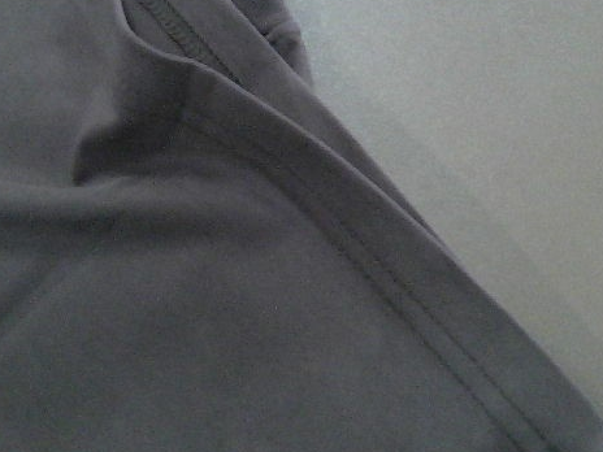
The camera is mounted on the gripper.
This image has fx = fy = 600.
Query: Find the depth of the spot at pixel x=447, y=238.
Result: 17.0 centimetres or so.
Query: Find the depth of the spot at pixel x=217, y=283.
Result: 17.3 centimetres or so.
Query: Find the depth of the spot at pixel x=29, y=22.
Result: 19.6 centimetres or so.
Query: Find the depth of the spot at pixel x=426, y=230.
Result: 16.8 centimetres or so.
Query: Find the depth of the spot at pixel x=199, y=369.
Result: 16.8 centimetres or so.
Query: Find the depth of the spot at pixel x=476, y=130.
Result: 17.7 centimetres or so.
